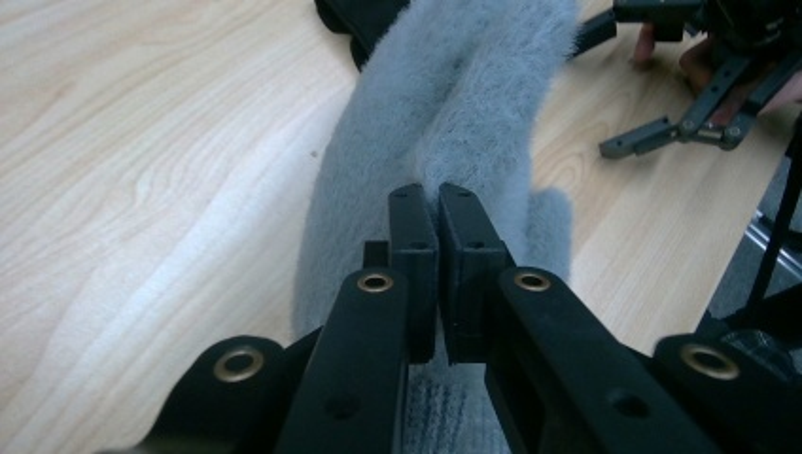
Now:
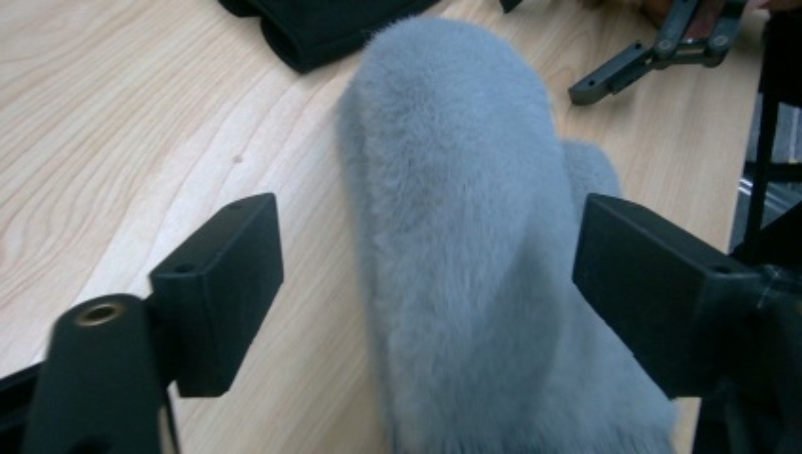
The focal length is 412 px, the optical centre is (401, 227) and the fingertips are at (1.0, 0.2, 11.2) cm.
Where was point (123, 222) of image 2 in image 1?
[222, 188]
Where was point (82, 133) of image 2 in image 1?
[200, 111]
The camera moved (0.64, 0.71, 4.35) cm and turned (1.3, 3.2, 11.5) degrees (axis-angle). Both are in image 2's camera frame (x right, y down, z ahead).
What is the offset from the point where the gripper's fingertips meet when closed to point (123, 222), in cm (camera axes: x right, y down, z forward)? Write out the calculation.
In image 1: (222, 188)
Lens distortion: small
Corrected for the turn = (222, 188) rotated by (-1.3, -3.2, -11.5) degrees = (191, 236)
Disparity in x = 191 - 123 = 68 px
Pixels from centre = 191 - 401 = -210 px
Depth = (focal length × move right - pixels from centre × move ahead) / disparity = (412 × 0.64 - (-210) × 4.35) / 68 = (263.68 - (-913.5)) / 68 = 1177.18 / 68 = 17.3 cm
Right of the camera = (x - centre x) × depth / focal length = (123 - 401) × 17.3 / 412 = -11.7 cm
Down from the camera = (y - centre y) × depth / focal length = (222 - 227) × 17.3 / 412 = -0.2 cm
From the fingertips = (right, down, depth) - fingertips = (-11.7, -0.2, 17.3) - (1.0, 0.2, 11.2) = (-12.7, -0.4, 6.1) cm
Between the fingers? no
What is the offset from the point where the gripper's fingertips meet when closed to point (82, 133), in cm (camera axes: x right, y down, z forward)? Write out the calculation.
In image 1: (200, 111)
Lens distortion: small
Corrected for the turn = (200, 111) rotated by (-1.3, -3.2, -11.5) degrees = (153, 163)
Disparity in x = 153 - 82 = 71 px
Pixels from centre = 153 - 401 = -248 px
Depth = (focal length × move right - pixels from centre × move ahead) / disparity = (412 × 0.64 - (-248) × 4.35) / 71 = (263.68 - (-1078.8)) / 71 = 1342.48 / 71 = 18.9 cm
Right of the camera ≈ -14.8 cm
Down from the camera ≈ -4.4 cm
From the fingertips = (right, down, depth) - fingertips = (-14.8, -4.4, 18.9) - (1.0, 0.2, 11.2) = (-15.8, -4.6, 7.7) cm
Between the fingers? no
